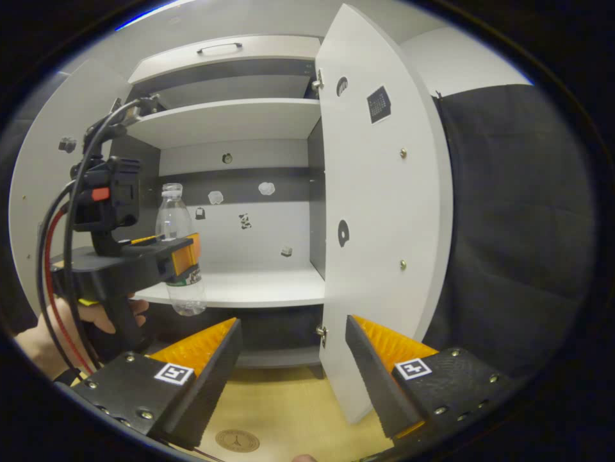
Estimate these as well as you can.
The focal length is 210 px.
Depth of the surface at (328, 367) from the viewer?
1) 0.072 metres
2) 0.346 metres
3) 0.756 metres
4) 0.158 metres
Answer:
2
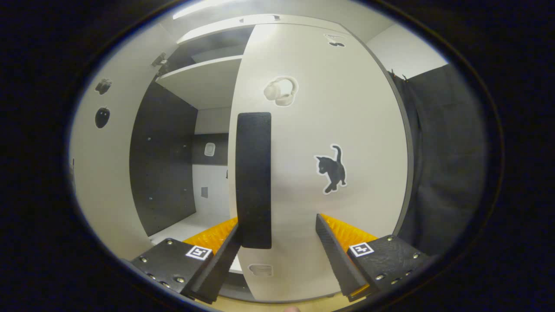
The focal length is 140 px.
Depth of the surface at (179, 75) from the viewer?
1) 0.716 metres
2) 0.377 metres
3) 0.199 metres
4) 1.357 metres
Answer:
3
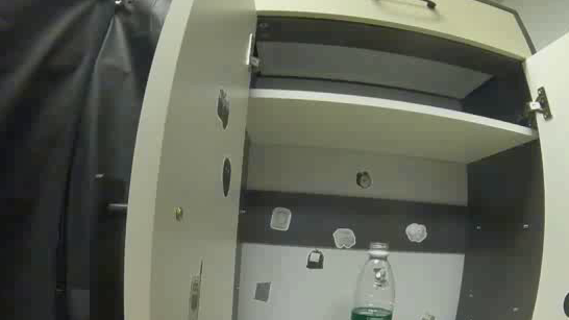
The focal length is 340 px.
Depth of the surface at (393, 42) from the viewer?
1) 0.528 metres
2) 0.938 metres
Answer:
1
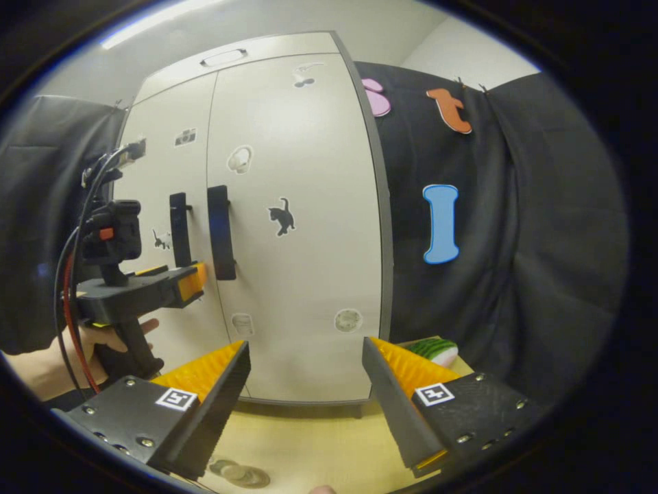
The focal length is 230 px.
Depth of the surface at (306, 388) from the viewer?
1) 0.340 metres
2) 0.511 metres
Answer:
1
